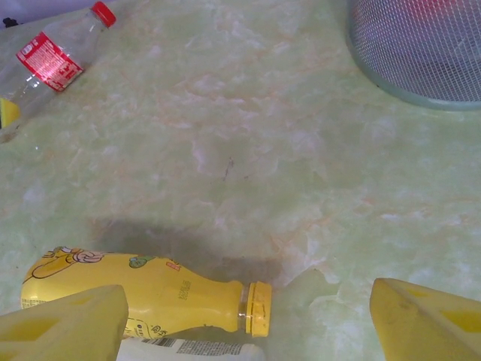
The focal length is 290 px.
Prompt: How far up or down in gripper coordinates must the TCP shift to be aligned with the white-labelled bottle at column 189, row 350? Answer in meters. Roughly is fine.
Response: Shift 0.14 meters down.

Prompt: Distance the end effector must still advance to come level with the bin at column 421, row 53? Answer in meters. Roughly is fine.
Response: It's 0.19 meters.

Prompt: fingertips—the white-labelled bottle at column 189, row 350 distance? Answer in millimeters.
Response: 172 millimeters, roughly.

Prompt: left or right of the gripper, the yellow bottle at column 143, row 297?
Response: That's left.

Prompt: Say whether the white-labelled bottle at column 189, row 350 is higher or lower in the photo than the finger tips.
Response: In the photo, the white-labelled bottle at column 189, row 350 appears lower than the finger tips.

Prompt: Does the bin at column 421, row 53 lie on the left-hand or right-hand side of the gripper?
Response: I'm going with right.

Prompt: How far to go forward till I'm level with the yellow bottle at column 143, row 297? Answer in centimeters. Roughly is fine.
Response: Estimated 10 centimeters.

